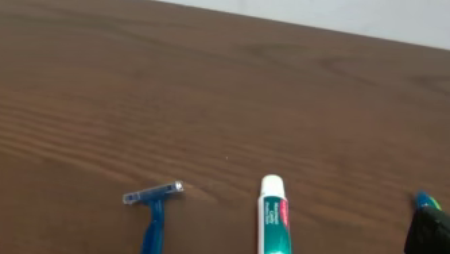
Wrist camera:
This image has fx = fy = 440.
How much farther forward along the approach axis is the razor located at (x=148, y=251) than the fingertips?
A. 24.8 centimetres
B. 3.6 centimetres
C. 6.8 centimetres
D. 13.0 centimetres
D

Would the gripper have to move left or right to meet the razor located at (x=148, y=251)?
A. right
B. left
B

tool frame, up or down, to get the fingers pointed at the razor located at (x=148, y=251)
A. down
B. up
A

